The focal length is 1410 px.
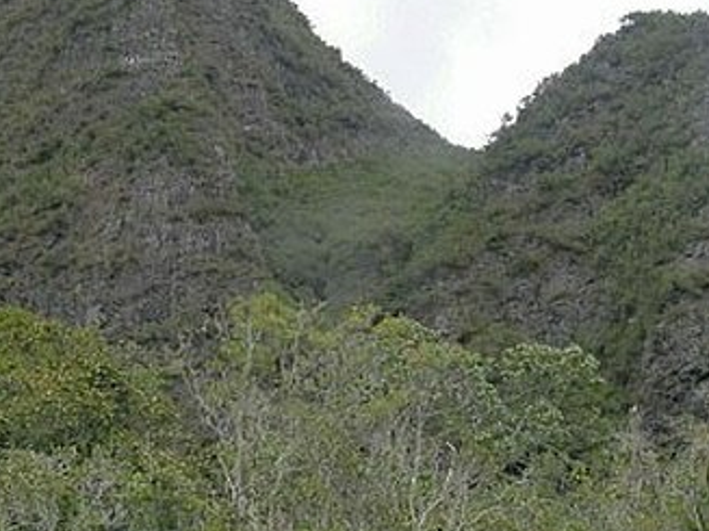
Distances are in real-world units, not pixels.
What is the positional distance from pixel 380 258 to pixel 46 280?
41.7ft

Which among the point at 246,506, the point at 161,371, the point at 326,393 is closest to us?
the point at 246,506

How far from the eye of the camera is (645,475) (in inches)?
987

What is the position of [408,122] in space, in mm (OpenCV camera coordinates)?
(2819, -7476, 74341)

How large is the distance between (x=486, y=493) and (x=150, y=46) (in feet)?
150

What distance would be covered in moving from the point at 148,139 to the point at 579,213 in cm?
1681

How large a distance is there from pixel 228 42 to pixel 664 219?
25854 millimetres

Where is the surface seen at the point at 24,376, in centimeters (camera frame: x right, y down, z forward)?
(-595, 199, 2522)

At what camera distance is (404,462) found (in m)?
18.8

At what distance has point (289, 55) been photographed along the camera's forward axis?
233 ft

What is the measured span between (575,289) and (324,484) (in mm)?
32347

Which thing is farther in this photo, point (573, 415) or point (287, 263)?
point (287, 263)

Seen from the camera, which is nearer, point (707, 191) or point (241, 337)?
point (241, 337)

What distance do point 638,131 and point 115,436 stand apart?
115 ft

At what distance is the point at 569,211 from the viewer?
54050 mm

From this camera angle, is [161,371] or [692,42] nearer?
[161,371]

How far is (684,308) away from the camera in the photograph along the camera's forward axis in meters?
45.8

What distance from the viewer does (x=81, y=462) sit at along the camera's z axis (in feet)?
73.5

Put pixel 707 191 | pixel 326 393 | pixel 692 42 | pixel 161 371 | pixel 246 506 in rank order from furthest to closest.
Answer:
pixel 692 42 → pixel 707 191 → pixel 161 371 → pixel 326 393 → pixel 246 506

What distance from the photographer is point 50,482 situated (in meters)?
19.9

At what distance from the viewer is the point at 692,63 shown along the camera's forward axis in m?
57.9

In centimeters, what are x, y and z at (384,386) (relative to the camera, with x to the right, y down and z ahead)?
(48, 191, 2219)

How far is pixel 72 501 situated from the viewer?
2013cm
